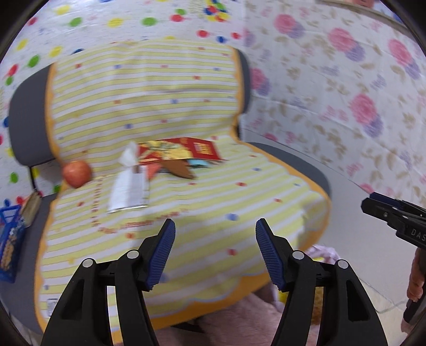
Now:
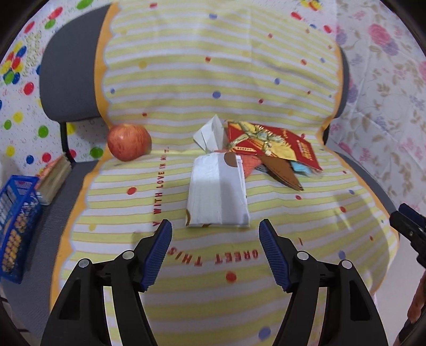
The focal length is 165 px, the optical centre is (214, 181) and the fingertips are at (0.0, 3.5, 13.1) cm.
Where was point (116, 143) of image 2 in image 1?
[68, 175]
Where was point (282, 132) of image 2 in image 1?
[180, 140]
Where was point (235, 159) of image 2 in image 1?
[139, 168]
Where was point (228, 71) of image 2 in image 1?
[133, 107]
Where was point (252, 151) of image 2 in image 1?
[154, 160]
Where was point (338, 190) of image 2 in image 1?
[240, 171]
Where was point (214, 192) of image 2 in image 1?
[124, 191]
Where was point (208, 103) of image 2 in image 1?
[124, 133]
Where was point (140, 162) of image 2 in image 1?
[85, 186]
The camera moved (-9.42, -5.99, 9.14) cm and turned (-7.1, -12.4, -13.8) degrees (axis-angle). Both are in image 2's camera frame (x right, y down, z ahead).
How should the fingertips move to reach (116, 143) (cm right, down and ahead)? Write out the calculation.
Match in image 1: (68, 175)
Lens distortion: too large to triangulate
Depth by eye ≈ 23.4 cm
Right of the camera ≈ -16.3 cm
Down from the camera ≈ -6.4 cm
From the fingertips = (right, down, depth) - fingertips = (-16.3, -6.4, 23.4) - (0.0, 3.5, 13.1) = (-16.3, -9.9, 10.3) cm
If I closed now, would that point be between the fingertips? no
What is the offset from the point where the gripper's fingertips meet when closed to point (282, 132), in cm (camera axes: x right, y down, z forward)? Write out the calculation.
Match in image 1: (180, 140)
Lens distortion: too large to triangulate
Depth by eye ≈ 28.3 cm
Right of the camera ≈ 12.8 cm
Down from the camera ≈ -9.3 cm
From the fingertips = (right, down, depth) - fingertips = (12.8, -9.3, 28.3) - (0.0, 3.5, 13.1) = (12.8, -12.8, 15.2) cm
If I closed now, would that point be between the fingertips? no
